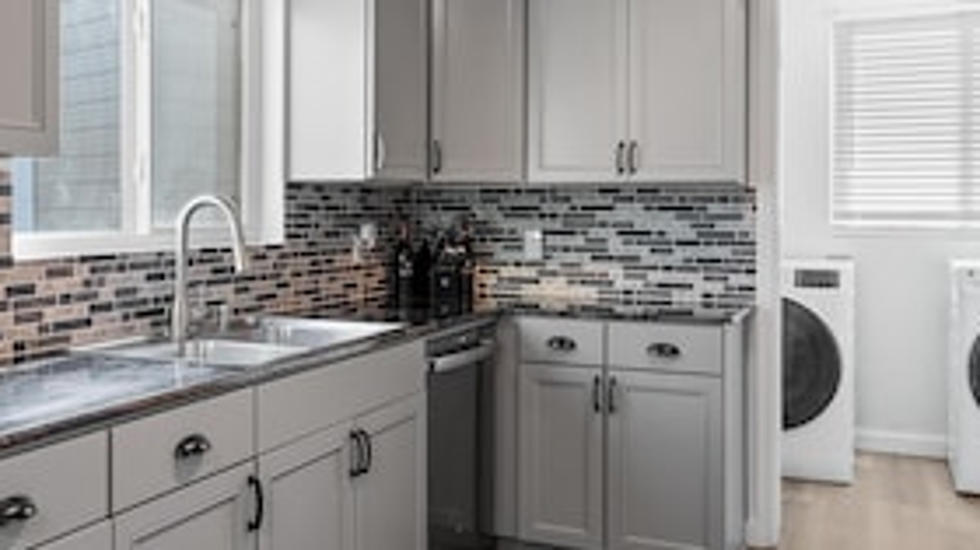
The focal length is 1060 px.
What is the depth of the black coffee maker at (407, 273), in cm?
422.3
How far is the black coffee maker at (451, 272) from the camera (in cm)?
418.4
